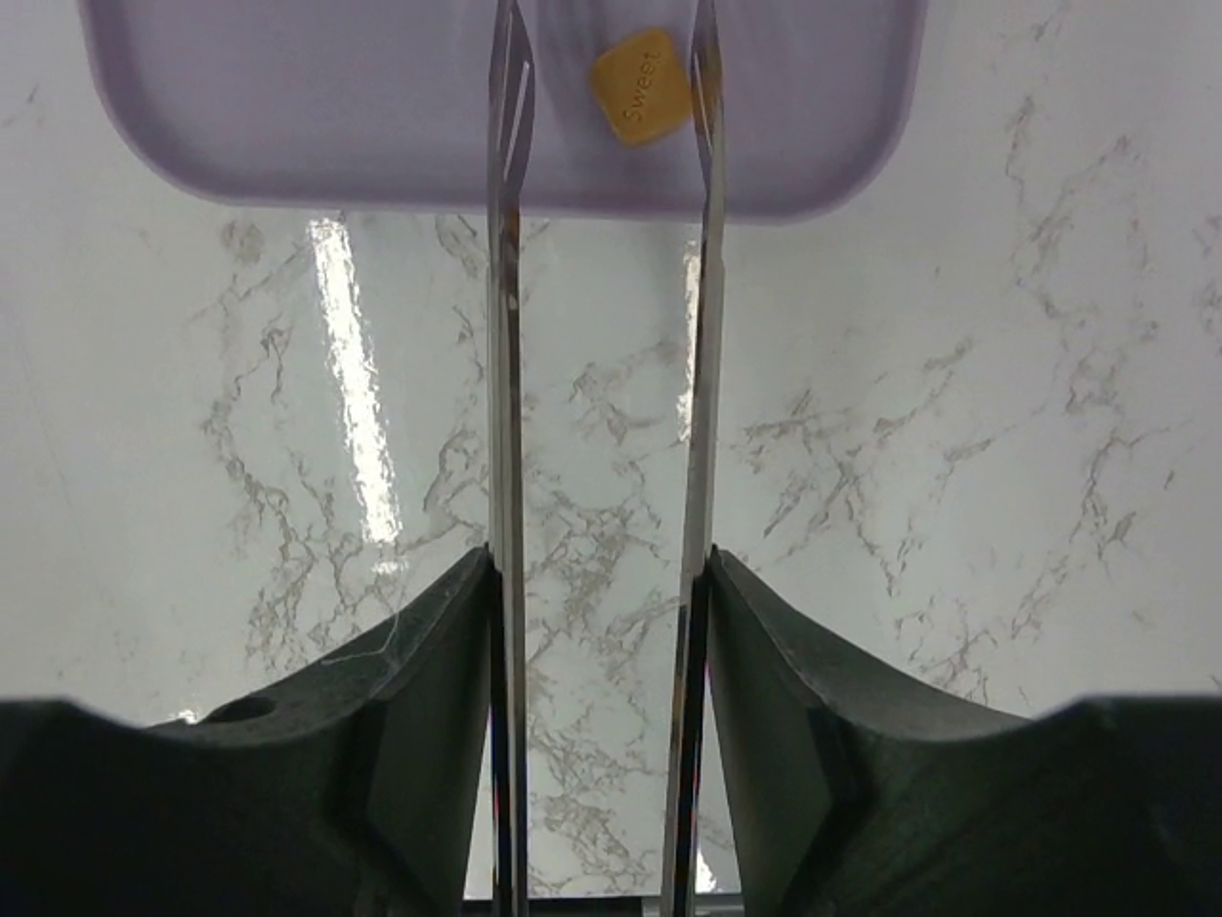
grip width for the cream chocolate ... 1 inch
